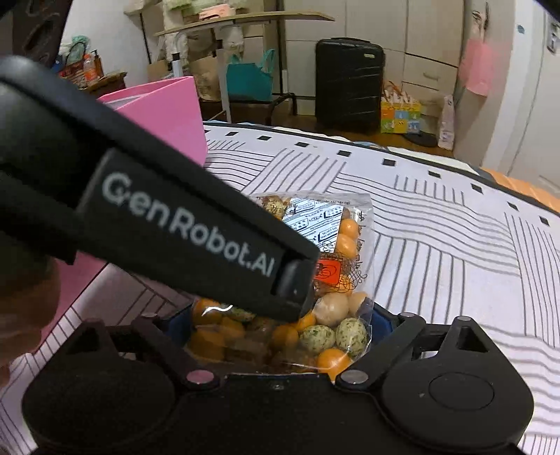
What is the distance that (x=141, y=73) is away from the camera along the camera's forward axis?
1.31 m

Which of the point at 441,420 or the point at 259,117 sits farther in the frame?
the point at 259,117

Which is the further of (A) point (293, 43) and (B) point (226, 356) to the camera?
(A) point (293, 43)

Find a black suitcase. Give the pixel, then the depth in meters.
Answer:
[348, 80], 1.116 meters

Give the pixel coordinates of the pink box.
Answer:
(168,111)

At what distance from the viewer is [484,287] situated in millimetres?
157

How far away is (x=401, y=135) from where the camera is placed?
4.391 feet

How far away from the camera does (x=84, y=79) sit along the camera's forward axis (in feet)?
2.56

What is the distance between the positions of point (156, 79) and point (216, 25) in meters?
0.97

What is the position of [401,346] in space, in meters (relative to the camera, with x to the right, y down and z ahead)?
(0.038, 0.032, 0.068)

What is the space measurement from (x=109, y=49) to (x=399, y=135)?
1.87 meters

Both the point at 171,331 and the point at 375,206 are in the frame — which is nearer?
the point at 171,331

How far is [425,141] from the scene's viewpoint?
4.189ft

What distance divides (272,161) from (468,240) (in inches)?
9.23

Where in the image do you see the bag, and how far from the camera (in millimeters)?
(336, 314), 103 millimeters

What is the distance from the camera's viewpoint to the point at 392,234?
0.20m

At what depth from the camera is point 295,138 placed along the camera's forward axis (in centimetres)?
34.9

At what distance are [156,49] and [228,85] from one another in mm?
749

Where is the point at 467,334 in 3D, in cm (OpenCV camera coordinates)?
(6.9, 3.3, 7.1)

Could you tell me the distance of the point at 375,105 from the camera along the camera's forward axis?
3.903 ft
